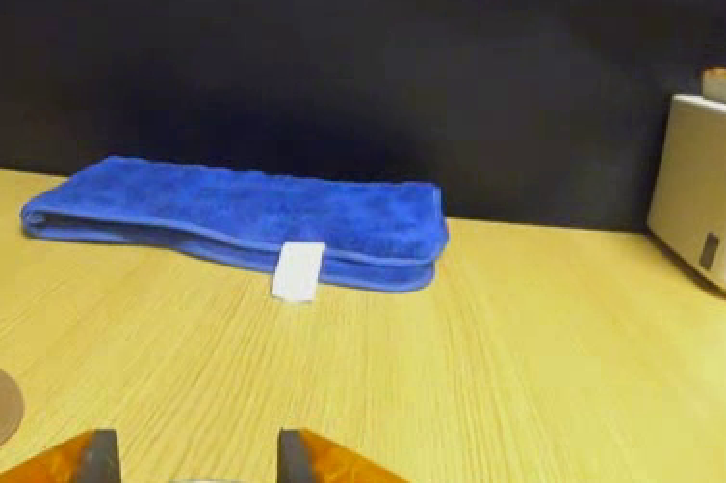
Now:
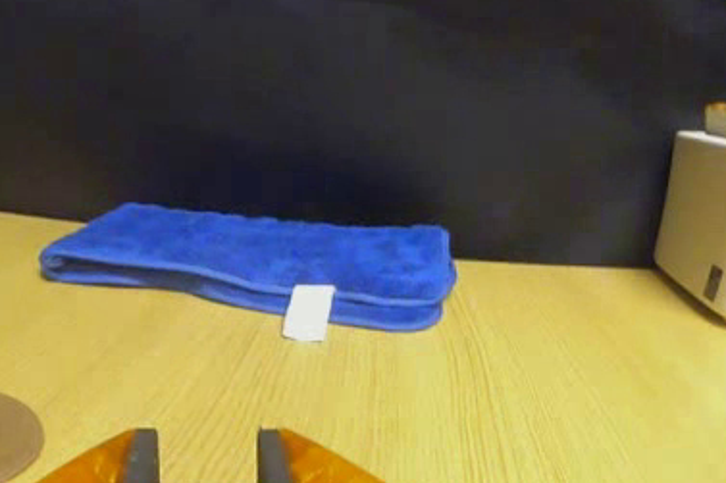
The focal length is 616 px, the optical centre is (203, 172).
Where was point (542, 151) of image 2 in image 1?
[536, 111]
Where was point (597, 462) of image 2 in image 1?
[597, 435]
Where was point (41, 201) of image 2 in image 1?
[24, 155]
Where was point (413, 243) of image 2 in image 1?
[404, 200]
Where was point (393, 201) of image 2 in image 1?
[384, 156]
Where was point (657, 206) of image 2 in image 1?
[652, 169]
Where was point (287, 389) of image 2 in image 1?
[277, 352]
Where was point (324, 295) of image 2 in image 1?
[314, 253]
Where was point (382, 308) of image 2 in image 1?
[373, 268]
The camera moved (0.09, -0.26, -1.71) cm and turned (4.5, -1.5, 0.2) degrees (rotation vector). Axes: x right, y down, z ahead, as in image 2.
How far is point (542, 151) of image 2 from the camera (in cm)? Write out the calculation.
In image 1: (536, 111)
Lens distortion: too large to triangulate
Depth by eye ≈ 53.9 cm
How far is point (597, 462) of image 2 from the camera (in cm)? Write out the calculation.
In image 1: (597, 435)
Lens distortion: too large to triangulate
Depth by eye ≈ 23.2 cm
